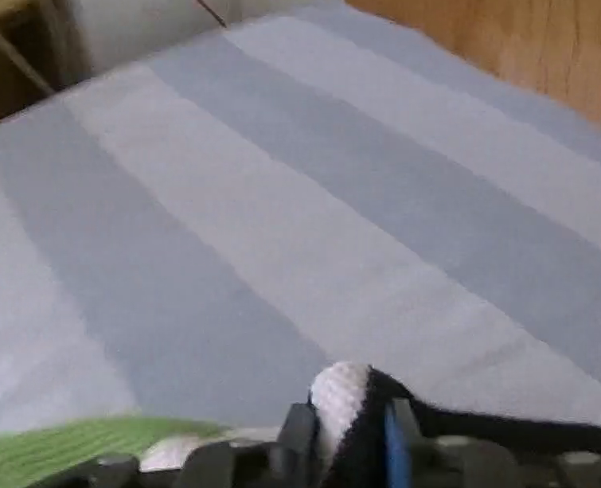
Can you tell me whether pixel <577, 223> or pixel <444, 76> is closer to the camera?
pixel <577, 223>

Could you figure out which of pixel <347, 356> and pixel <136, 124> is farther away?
pixel <136, 124>

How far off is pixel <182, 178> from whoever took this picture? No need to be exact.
43 cm

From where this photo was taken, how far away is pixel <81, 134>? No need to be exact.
52 cm

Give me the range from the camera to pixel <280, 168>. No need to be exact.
41 cm

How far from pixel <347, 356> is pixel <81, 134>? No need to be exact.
37 cm

